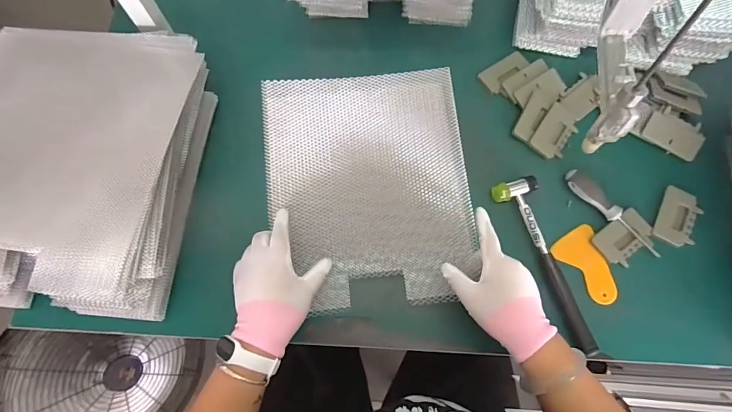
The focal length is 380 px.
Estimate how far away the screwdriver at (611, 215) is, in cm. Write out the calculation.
Edges: (564, 178), (653, 246)
Actual size across the view: about 15.9 cm
Apparent size = sqrt((653 - 564)^2 + (246 - 178)^2) = 112 px
Distance = focal length * actual size / apparent size = 380 * 15.9 / 112 = 53.9 cm
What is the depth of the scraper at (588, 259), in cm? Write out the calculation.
Edges: (567, 232), (614, 302)
Actual size across the view: about 11.7 cm
Apparent size = sqrt((614 - 567)^2 + (302 - 232)^2) = 84 px
Distance = focal length * actual size / apparent size = 380 * 11.7 / 84 = 52.9 cm
